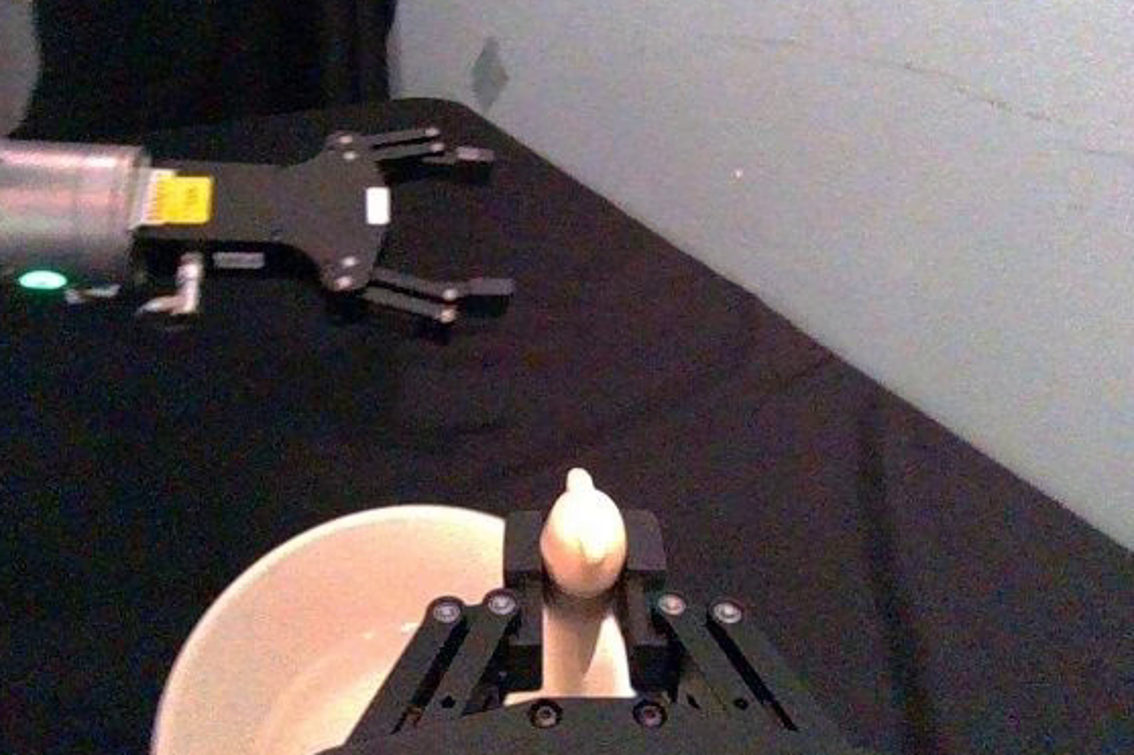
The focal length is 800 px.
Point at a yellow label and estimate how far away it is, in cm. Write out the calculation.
Pixel: (184, 198)
Opposite edges: (153, 201), (210, 201)
Apparent span = 210 - 153 = 57 px
True span ≈ 2.1 cm
Distance from the camera = focal length × true span / apparent span = 800 × 2.1 / 57 = 29.5 cm
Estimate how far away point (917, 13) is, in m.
0.411
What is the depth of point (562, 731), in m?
0.095
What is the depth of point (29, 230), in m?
0.291
